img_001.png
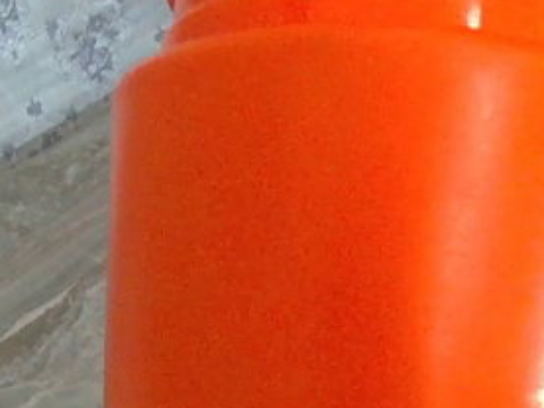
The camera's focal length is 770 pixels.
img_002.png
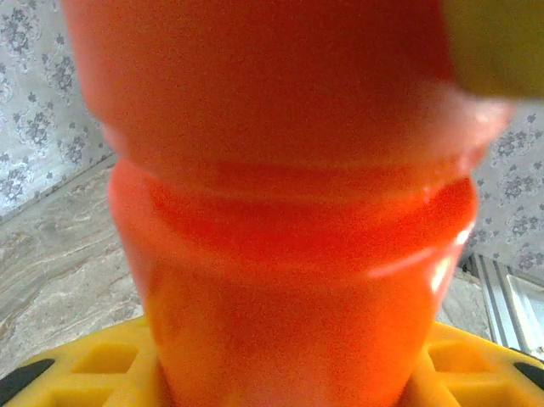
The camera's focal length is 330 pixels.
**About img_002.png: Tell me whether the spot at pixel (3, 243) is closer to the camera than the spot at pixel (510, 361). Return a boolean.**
False

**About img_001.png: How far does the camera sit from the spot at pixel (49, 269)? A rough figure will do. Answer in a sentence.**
The spot at pixel (49, 269) sits about 445 millimetres away.

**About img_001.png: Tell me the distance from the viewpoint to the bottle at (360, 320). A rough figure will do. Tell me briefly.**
57 millimetres or so.

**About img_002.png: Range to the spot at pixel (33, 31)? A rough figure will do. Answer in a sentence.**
It's roughly 407 millimetres from the lens.

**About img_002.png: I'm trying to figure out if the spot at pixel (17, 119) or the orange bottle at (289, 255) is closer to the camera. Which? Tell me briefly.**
The orange bottle at (289, 255).

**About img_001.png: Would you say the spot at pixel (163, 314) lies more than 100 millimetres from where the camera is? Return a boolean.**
False

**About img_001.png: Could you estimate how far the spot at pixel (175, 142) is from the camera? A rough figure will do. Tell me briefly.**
Maybe 64 millimetres.

